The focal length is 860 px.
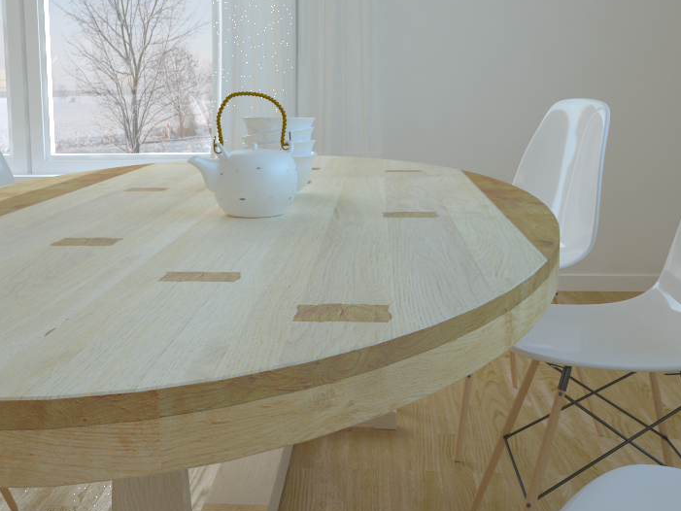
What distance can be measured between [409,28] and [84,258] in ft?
9.80

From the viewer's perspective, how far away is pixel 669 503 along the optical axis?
1031 mm

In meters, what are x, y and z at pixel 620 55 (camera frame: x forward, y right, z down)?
(3.81, 1.24, -0.88)

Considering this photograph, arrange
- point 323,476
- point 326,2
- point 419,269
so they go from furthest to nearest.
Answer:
point 326,2 → point 323,476 → point 419,269

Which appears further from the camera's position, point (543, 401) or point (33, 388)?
point (543, 401)

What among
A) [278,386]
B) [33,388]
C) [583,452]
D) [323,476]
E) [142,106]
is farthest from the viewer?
[142,106]

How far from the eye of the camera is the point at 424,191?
5.80ft

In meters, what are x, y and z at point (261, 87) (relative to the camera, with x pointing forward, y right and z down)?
(3.80, -0.35, -0.75)

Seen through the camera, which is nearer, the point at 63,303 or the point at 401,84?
the point at 63,303

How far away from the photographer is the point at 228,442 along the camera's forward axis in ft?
2.18

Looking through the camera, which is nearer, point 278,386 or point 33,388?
point 33,388

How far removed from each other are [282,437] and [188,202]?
101 cm

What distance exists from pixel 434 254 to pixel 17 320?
0.53m

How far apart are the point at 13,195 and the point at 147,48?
2.39 meters

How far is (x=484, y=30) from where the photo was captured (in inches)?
150

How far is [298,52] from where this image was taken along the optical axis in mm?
3785

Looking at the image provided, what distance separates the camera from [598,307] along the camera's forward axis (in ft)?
6.13

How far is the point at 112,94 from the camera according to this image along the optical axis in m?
4.04

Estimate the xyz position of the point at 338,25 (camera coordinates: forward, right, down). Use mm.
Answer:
(3760, -7, -1021)

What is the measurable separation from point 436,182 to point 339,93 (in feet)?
6.43

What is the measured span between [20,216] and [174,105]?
265 centimetres

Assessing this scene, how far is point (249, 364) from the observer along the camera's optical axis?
0.68 meters

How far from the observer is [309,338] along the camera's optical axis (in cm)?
75
